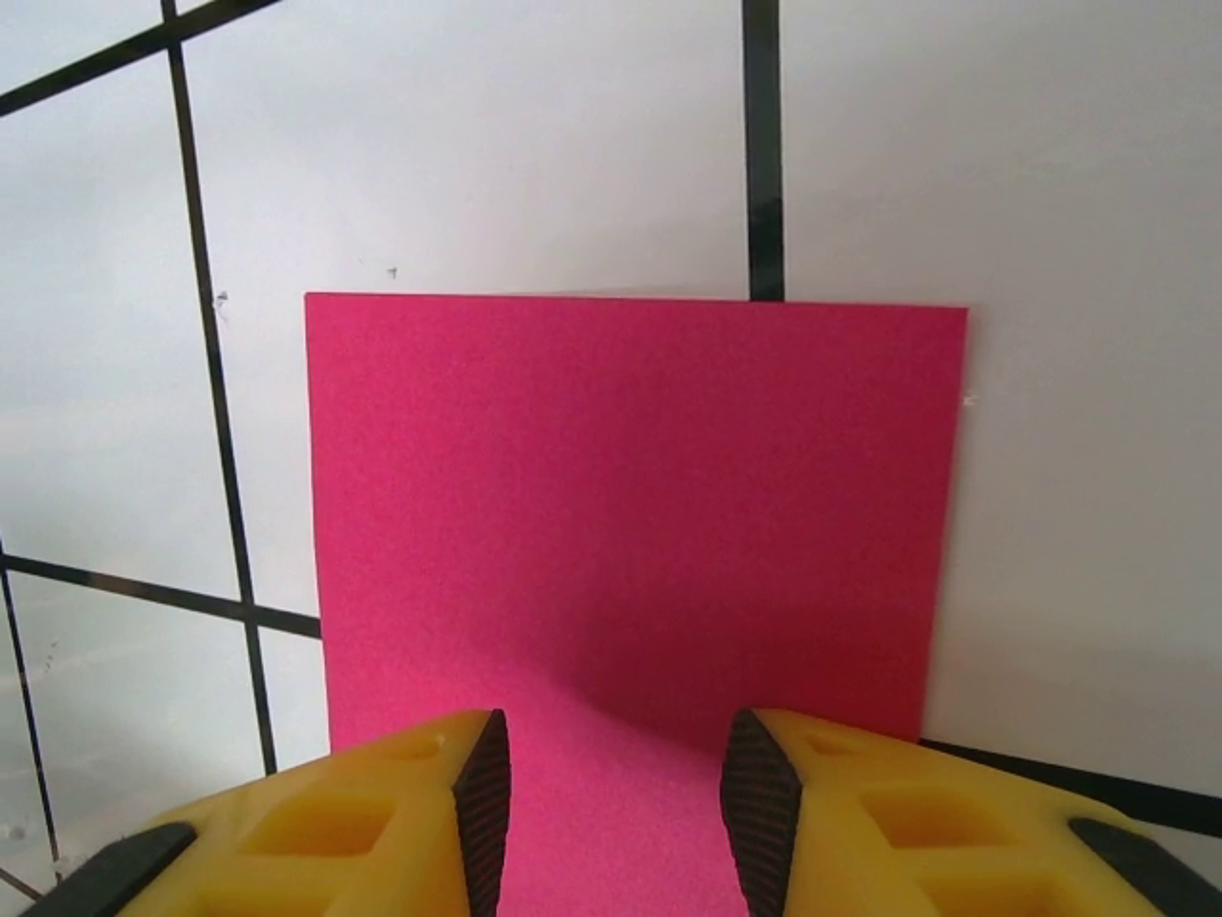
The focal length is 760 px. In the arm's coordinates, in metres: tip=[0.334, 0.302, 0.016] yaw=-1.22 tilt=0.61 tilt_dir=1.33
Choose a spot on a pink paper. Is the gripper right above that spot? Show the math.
Pink paper: at (621, 524)
Going straight down, the gripper lands at: (647, 727)
Gap right in the image ≈ -0.003 m
Gap up in the image ≈ 0.028 m
Image right, in the arm's axes = (cos(yaw), sin(yaw)) = (cos(-1.22), sin(-1.22)) = (0.344, -0.939)
Image up, in the arm's axes = (-sin(yaw), cos(yaw)) = (0.939, 0.344)
Move = gap right * image right + gap up * image up = -0.003 * (0.344, -0.939) + 0.028 * (0.939, 0.344) = (0.025, 0.012) m
Target = tip + move = (0.334, 0.302) + (0.025, 0.012) = (0.359, 0.314) m
Length of the move = sqrt(0.025^2 + 0.012^2) = 0.028 m
Lined up (within 0.02 m)? 0.028 >= 0.02, so no
